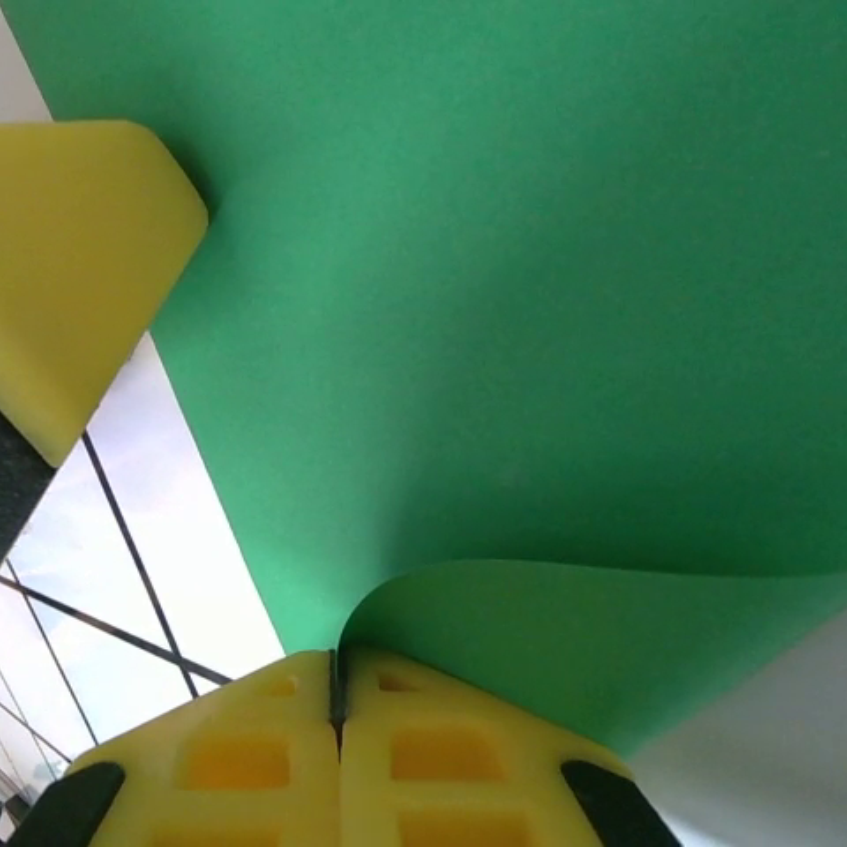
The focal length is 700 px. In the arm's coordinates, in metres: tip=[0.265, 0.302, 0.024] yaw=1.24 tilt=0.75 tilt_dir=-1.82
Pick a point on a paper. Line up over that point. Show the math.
Paper: at (554, 265)
Going straight down, the gripper lands at: (399, 634)
Error right in the picture ~ 0.016 m
Error up in the picture ~ 0.057 m
Picture right, in the arm's axes = (cos(yaw), sin(yaw)) = (cos(1.24), sin(1.24)) = (0.325, 0.946)
Picture up, in the arm's axes = (-sin(yaw), cos(yaw)) = (-0.946, 0.325)
Move = error right * picture right + error up * picture up = 0.016 * (0.325, 0.946) + 0.057 * (-0.946, 0.325) = (-0.049, 0.034) m
New position = tip + move = (0.265, 0.302) + (-0.049, 0.034) = (0.216, 0.336) m
Distance to move = sqrt((-0.049)**2 + 0.034**2) = 0.060 m
Lined up before the move (within 0.02 m)? 0.060 >= 0.02, so no
